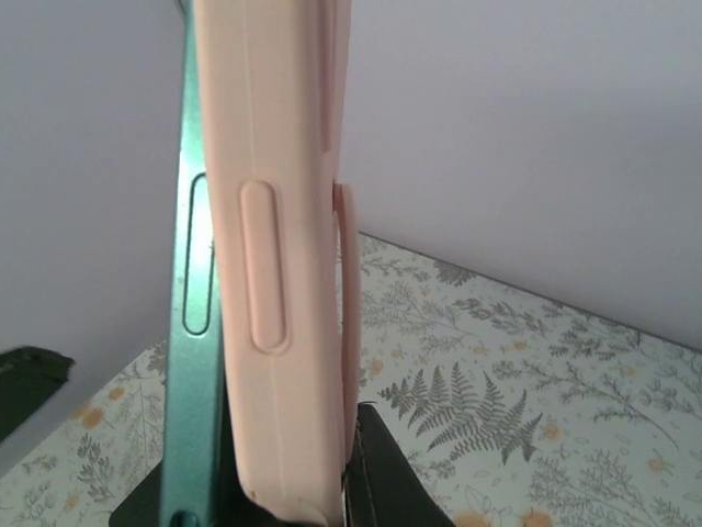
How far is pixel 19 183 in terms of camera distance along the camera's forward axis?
1.684 ft

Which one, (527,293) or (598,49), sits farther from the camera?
(527,293)

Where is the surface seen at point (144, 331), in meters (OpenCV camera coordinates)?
(-0.311, 0.101, 0.687)

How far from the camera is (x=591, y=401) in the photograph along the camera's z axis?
0.439 meters

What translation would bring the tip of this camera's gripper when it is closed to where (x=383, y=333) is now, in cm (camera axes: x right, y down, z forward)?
(4.1, 4.7, 46.1)

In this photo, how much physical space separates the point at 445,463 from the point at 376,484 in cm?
40.6

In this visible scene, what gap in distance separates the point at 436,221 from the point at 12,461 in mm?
607

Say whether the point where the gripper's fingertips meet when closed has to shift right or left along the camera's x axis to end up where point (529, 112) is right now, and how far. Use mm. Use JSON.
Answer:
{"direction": "right", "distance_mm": 152}

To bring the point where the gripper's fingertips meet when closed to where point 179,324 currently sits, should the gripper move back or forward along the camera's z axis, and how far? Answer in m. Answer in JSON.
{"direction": "back", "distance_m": 0.037}

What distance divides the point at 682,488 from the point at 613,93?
0.302 metres

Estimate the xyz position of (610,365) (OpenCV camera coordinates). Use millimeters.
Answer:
(245, 96, 459)

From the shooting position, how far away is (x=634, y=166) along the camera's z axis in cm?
37.5

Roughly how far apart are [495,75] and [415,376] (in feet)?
0.980

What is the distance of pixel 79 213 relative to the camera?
0.571 metres

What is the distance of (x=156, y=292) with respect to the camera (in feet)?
2.246

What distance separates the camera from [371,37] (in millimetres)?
454

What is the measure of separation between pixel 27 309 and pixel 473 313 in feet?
1.774

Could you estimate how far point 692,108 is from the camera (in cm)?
32.4

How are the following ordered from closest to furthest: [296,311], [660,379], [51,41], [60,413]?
[296,311] → [660,379] → [51,41] → [60,413]

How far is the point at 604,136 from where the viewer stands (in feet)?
1.228

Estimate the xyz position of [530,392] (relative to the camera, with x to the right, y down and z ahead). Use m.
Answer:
(0.171, 0.123, 0.459)

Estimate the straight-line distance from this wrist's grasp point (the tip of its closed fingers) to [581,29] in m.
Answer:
0.348

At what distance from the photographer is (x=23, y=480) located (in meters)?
0.528

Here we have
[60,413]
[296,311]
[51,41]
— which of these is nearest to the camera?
[296,311]

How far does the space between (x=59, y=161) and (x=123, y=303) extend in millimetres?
212

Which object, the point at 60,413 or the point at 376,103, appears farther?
the point at 60,413

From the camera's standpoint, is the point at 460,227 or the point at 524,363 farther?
the point at 460,227
